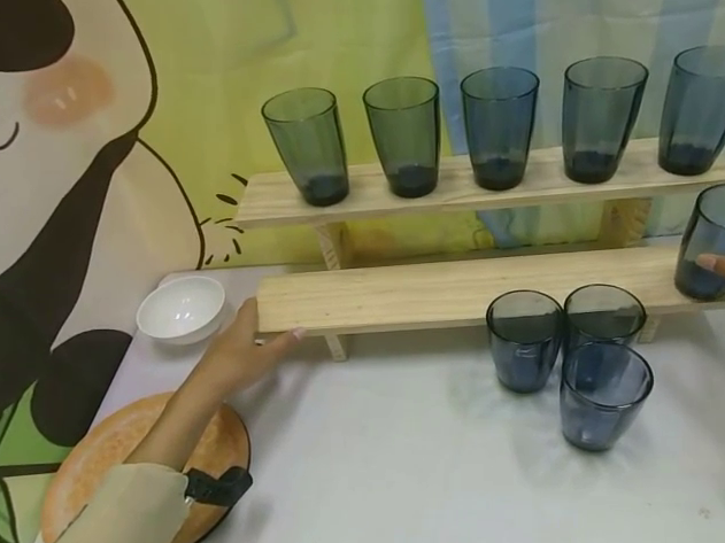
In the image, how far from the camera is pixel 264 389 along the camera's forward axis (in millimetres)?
651

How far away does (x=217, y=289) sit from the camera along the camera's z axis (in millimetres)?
718

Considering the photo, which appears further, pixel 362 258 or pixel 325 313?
pixel 362 258

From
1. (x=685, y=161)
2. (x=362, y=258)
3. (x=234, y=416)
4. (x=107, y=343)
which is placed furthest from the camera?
(x=362, y=258)

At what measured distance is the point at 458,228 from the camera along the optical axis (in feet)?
2.394

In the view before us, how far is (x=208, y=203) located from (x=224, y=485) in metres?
0.403

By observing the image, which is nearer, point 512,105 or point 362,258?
point 512,105

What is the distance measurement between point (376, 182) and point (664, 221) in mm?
419

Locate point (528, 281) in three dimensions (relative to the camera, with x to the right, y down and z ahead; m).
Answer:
(0.190, 0.012, 0.603)

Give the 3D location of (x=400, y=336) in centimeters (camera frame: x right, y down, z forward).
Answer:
(4.8, 9.1, 66.7)

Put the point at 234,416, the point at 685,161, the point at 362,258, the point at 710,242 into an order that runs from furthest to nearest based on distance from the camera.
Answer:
the point at 362,258 > the point at 234,416 > the point at 685,161 > the point at 710,242

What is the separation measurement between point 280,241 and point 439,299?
0.915 ft

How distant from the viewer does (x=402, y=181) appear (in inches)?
23.02

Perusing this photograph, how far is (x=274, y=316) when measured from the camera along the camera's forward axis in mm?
633

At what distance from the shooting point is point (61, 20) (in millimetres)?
571

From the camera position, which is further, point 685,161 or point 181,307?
point 181,307

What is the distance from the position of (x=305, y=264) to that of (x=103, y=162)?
0.295 m

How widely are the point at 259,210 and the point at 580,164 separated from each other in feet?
1.168

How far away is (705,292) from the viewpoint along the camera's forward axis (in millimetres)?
538

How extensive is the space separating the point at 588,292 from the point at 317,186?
313 mm

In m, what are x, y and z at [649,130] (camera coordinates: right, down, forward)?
(0.347, -0.189, 0.627)

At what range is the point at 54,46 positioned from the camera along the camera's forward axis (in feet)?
1.881

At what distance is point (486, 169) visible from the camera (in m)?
0.576
